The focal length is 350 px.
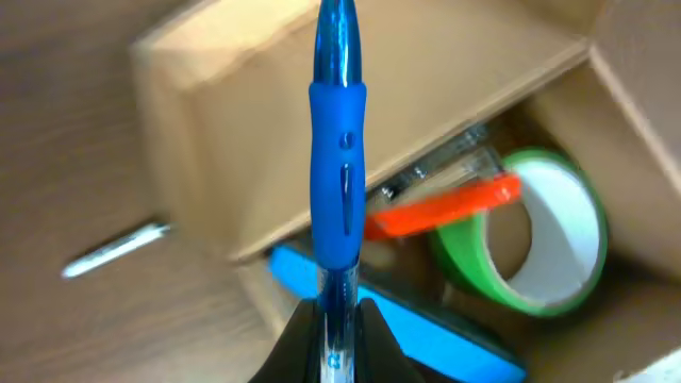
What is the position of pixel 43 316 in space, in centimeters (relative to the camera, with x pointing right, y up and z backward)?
(-24.2, -10.1, -27.8)

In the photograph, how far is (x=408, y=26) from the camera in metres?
0.19

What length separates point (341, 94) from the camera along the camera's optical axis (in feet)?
0.26

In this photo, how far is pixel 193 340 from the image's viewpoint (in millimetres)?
268

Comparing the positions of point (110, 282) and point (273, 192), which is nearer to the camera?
point (273, 192)

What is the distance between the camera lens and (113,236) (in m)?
0.27

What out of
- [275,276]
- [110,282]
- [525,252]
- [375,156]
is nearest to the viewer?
[375,156]

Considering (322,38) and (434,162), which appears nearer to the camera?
(322,38)

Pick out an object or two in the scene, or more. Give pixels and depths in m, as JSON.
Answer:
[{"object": "pen", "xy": [337, 160], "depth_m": 0.084}]

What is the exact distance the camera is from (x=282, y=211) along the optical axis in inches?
6.45

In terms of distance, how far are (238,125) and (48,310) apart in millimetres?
237

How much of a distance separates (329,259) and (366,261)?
0.561 ft

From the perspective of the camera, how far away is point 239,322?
0.871 feet

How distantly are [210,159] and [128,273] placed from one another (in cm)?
14.9

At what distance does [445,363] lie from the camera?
177mm

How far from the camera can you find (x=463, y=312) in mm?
234

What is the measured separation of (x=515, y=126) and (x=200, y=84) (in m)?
0.21

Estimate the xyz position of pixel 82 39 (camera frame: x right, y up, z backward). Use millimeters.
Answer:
(-211, 124, -278)
